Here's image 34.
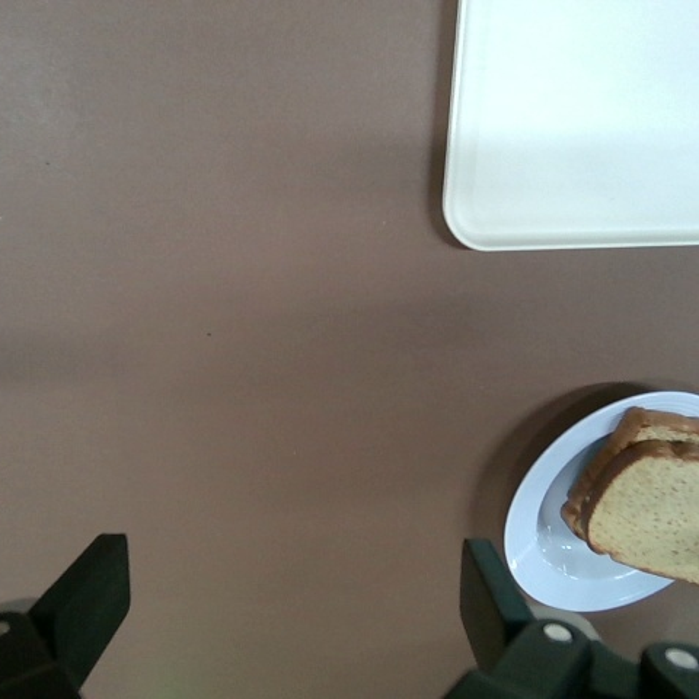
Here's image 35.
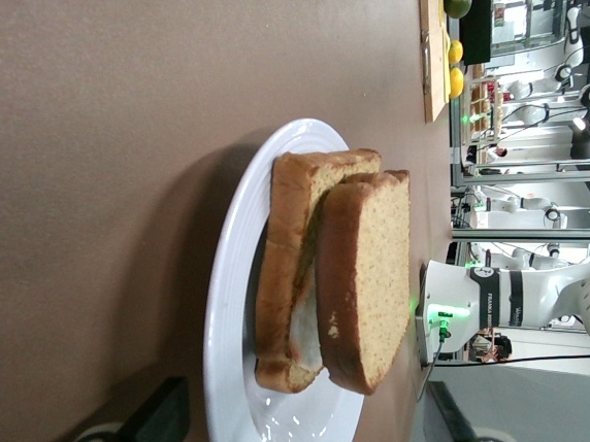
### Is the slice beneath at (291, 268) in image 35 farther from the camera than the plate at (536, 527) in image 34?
no

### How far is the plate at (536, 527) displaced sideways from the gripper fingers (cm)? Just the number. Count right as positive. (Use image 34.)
18.1

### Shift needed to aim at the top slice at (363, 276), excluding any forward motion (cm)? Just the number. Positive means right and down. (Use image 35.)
2.4, -4.9

